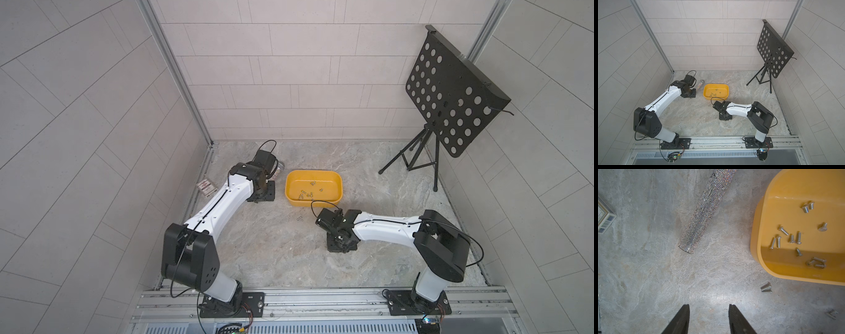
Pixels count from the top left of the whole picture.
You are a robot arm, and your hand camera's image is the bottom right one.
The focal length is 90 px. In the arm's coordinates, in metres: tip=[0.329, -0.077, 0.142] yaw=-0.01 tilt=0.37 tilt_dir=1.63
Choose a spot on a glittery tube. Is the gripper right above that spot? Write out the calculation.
Glittery tube: at (705, 211)
Where the gripper would land: (711, 271)
Gap right in the image ≈ -0.011 m
Gap up in the image ≈ 0.118 m
Image right, in the arm's axes = (cos(yaw), sin(yaw)) = (cos(-0.01), sin(-0.01)) = (1.000, -0.010)
Image up, in the arm's axes = (-sin(yaw), cos(yaw)) = (0.010, 1.000)
Move = gap right × image right + gap up × image up = -0.011 × (1.000, -0.010) + 0.118 × (0.010, 1.000) = (-0.010, 0.118) m
Target = tip + move = (0.329, -0.077) + (-0.010, 0.118) = (0.319, 0.041) m
Length of the move = √((-0.010)² + 0.118²) = 0.118 m
Lined up (within 0.02 m)? 0.118 ≥ 0.02, so no
